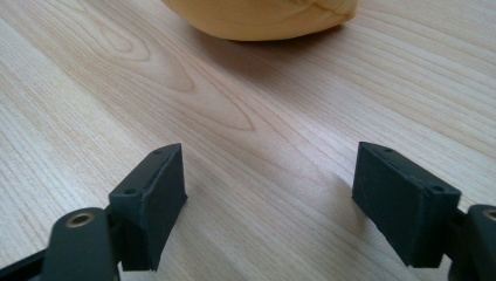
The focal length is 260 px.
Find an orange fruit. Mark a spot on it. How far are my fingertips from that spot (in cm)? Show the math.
Where the fingertips would meet: pixel (267, 155), depth ≈ 11.2 cm
Orange fruit: pixel (263, 15), depth ≈ 11.8 cm
Forward = object depth - fingertip depth = 11.8 - 11.2 = 0.6 cm
Right of the fingertips ≈ -0.1 cm
Down from the fingertips ≈ -6.5 cm
Straight-line distance = √(forward² + right² + down²) = √(0.6² + (-0.1)² + (-6.5)²) = 6.5 cm
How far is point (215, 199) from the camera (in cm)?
10.5
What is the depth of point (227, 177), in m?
0.11
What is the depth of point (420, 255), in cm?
6.4
